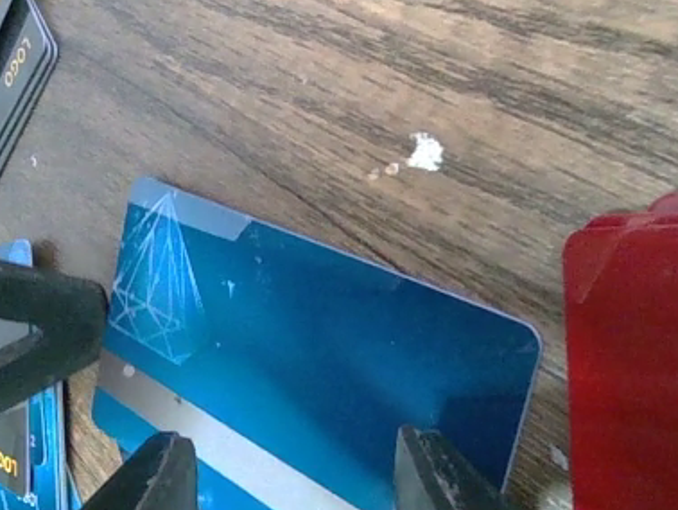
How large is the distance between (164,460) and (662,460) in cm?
5.5

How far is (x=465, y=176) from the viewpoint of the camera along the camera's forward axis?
0.094 meters

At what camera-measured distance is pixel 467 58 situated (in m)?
0.093

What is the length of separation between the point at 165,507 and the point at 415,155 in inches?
2.20

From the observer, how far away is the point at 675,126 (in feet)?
0.256

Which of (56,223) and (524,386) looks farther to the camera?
(56,223)

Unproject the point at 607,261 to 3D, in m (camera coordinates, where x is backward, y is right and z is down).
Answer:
(-0.081, 0.030, 0.001)

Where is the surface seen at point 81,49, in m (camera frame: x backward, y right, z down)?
(-0.150, -0.057, -0.046)

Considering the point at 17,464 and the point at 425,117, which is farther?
the point at 17,464

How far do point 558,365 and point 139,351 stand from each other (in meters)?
0.084

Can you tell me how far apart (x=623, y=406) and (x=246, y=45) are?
0.080 meters

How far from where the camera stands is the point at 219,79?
12.3cm

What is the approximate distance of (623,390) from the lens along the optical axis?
0.080 meters

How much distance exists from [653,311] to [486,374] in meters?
0.024

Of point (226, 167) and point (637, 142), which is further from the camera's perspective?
point (226, 167)

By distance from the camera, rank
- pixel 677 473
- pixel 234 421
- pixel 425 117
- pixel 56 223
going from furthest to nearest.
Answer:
pixel 56 223 > pixel 234 421 > pixel 425 117 > pixel 677 473

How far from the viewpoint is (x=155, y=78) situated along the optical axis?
0.134 metres

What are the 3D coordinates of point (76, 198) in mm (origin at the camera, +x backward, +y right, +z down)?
(-155, -60, -13)

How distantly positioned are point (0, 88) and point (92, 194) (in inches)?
1.88

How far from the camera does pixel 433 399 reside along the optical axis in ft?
0.322

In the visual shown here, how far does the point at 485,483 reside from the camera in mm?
79

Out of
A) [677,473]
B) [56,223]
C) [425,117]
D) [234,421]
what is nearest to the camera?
[677,473]

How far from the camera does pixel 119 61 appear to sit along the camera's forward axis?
141 mm
